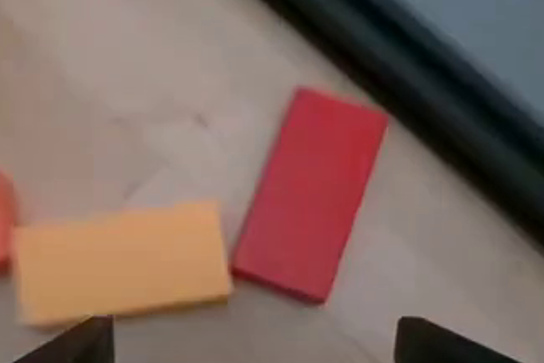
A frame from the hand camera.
**If the camera swivels sideways, in which direction, right or left, is the orange bar at (121,263) lost before it is ever centred?**
right

**Sweeping the orange bar at (121,263) farther from the red bar at (310,191): fingers go on which side of the orange bar at (121,263), right or left, in the camera view?**
right

**If this photo were flipped upside down, would the red bar at (310,191) appear above the orange bar at (121,263)?**
no

